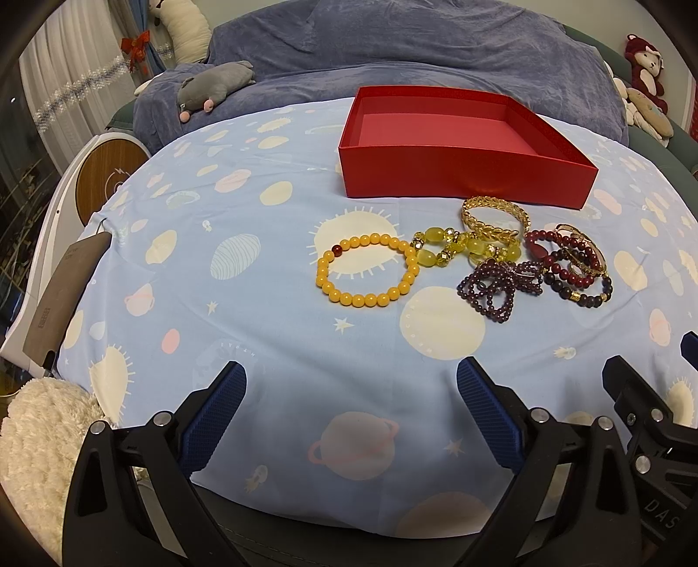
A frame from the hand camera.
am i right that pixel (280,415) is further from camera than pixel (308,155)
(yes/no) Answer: No
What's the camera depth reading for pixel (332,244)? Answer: 193 millimeters
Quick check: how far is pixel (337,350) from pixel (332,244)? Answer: 81 millimeters
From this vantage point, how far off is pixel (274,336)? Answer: 153 millimeters
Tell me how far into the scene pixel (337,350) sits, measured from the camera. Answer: 144 millimeters
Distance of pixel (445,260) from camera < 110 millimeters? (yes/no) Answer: No
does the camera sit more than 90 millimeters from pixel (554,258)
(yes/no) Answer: Yes
